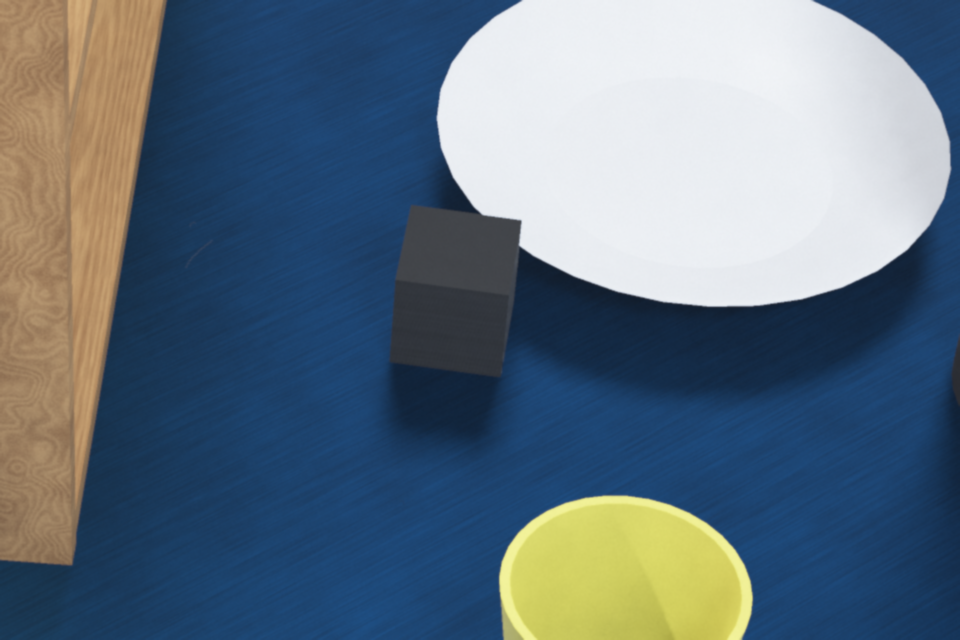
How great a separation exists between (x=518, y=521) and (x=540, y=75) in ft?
0.76

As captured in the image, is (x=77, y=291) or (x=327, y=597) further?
(x=77, y=291)

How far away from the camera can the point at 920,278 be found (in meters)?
1.30

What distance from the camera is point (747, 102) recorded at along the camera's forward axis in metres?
1.36

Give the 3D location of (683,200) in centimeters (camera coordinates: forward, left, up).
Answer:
(132.0, -7.8, 4.6)

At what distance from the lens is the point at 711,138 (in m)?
1.35

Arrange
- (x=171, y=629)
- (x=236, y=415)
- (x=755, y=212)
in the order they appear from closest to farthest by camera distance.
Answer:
(x=171, y=629) < (x=236, y=415) < (x=755, y=212)

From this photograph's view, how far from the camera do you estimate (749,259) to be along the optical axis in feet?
4.26

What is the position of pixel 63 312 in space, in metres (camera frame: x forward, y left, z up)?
(1.088, 0.131, 0.002)

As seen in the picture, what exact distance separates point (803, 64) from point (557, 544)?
0.36m

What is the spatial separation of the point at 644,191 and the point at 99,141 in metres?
0.21

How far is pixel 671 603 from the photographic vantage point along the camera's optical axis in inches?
42.92

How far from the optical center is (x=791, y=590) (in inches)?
46.57

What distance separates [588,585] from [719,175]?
0.28 meters

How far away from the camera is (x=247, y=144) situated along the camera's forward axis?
133.2 cm

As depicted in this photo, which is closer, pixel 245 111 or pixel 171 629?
pixel 171 629

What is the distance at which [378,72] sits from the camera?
1.37m
